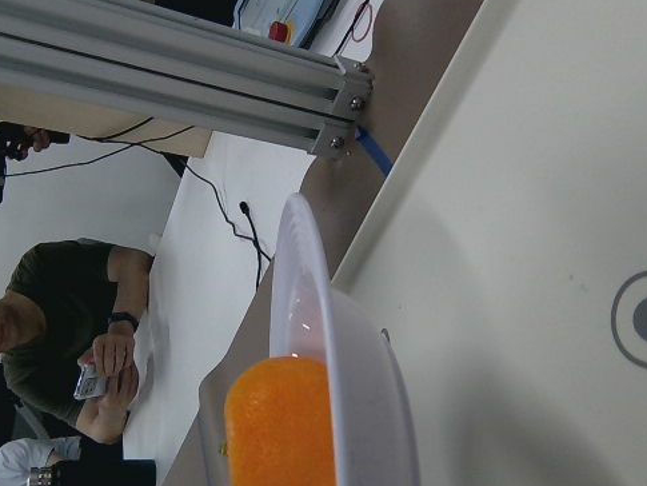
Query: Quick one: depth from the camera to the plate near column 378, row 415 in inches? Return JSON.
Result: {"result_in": 6.4}
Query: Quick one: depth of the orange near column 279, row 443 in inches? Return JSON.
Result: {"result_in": 7.3}
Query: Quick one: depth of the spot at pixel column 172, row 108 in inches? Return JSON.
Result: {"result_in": 15.9}
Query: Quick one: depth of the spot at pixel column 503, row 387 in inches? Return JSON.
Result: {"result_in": 11.6}
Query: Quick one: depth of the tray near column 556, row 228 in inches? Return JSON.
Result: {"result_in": 11.0}
